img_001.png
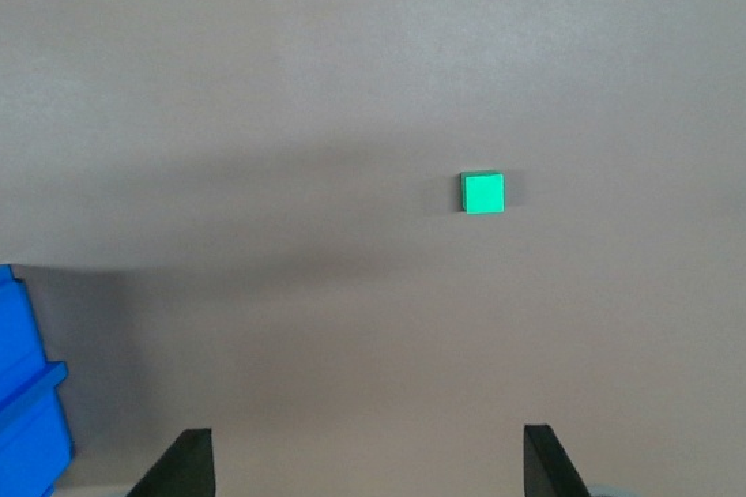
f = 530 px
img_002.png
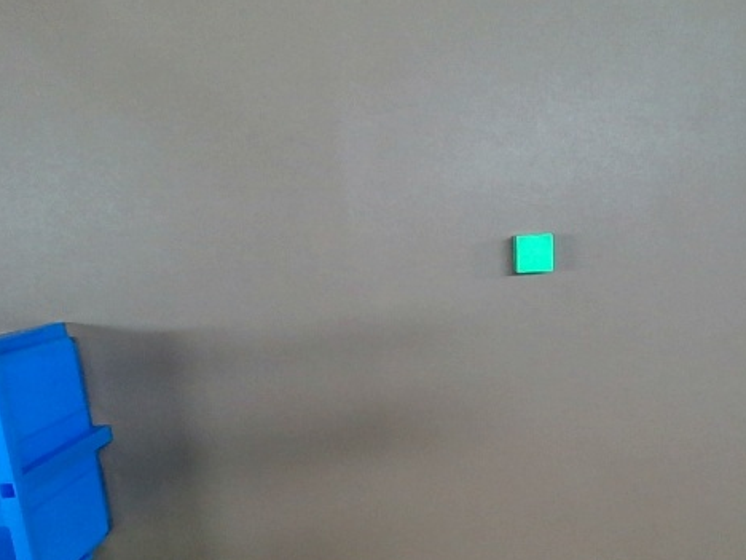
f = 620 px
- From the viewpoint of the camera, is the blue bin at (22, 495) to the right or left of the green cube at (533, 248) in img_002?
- left
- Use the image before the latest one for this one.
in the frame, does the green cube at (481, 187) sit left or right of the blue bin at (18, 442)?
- right
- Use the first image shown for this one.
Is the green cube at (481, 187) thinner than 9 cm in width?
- yep
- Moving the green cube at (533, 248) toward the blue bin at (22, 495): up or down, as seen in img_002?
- down
